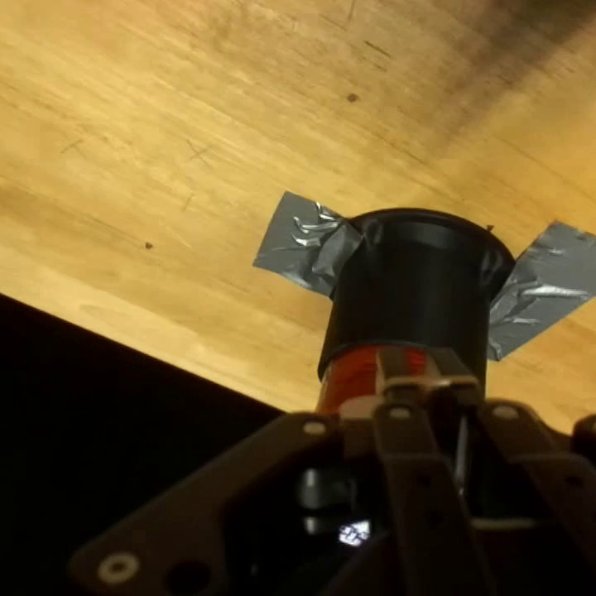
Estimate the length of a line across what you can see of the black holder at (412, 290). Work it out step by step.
Actual size ≈ 7.7 cm
Edge pixels: (333, 287), (490, 310)
Size in the image = sqrt((490 - 333)^2 + (310 - 287)^2) = 159 px
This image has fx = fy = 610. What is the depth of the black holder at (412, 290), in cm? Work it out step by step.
Distance = focal length * actual size / size in the image = 610 * 7.7 / 159 = 29.5 cm
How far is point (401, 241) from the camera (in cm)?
28.7
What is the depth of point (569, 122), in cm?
23.3
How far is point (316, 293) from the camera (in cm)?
36.2
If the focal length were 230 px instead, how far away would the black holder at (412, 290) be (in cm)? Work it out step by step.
Distance = focal length * actual size / size in the image = 230 * 7.7 / 159 = 11.1 cm
